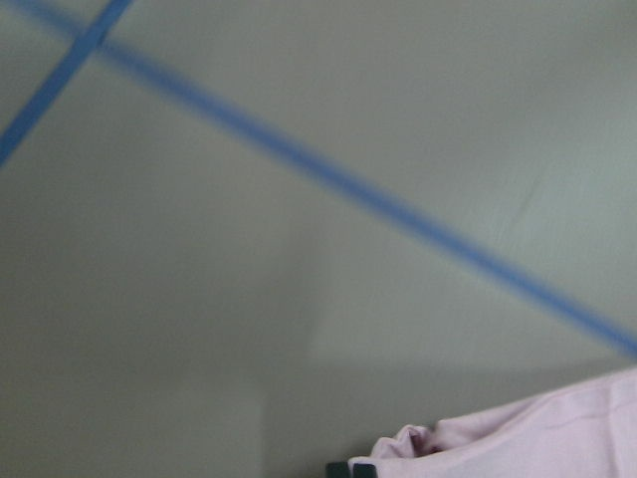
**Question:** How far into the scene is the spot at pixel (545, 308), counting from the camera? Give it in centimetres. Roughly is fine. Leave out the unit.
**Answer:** 27

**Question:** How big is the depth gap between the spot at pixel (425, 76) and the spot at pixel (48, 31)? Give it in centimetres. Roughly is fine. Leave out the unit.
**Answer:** 5

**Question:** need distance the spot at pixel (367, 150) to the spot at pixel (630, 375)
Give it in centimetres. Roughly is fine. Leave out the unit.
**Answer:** 20

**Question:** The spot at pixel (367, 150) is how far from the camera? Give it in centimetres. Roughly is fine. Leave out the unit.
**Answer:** 27

